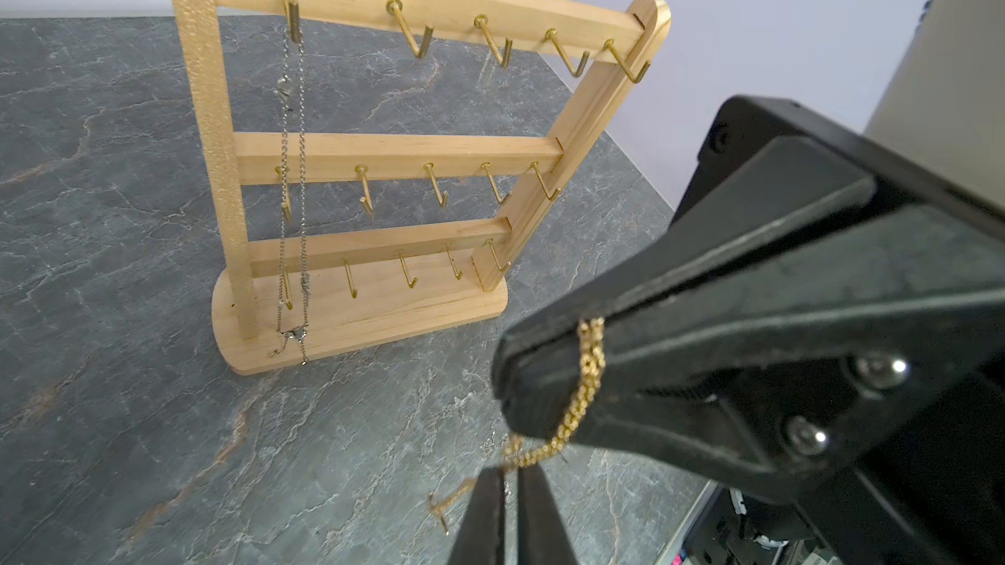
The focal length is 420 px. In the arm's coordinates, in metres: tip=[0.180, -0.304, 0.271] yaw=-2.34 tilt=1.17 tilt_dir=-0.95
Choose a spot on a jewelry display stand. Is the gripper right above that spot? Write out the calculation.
Jewelry display stand: at (392, 151)
Spot straight below the gripper: (503, 488)
Error right in the image ~ -0.040 m
Error up in the image ~ 0.172 m
Image right, in the arm's axes = (cos(yaw), sin(yaw)) = (cos(-2.34), sin(-2.34)) = (-0.696, -0.718)
Image up, in the arm's axes = (-sin(yaw), cos(yaw)) = (0.718, -0.696)
Move = error right * image right + error up * image up = -0.040 * (-0.696, -0.718) + 0.172 * (0.718, -0.696) = (0.151, -0.091) m
Target = tip + move = (0.180, -0.304) + (0.151, -0.091) = (0.331, -0.395) m
Distance to move = sqrt(0.151**2 + (-0.091)**2) = 0.176 m
Lined up (within 0.02 m)? 0.176 >= 0.02, so no
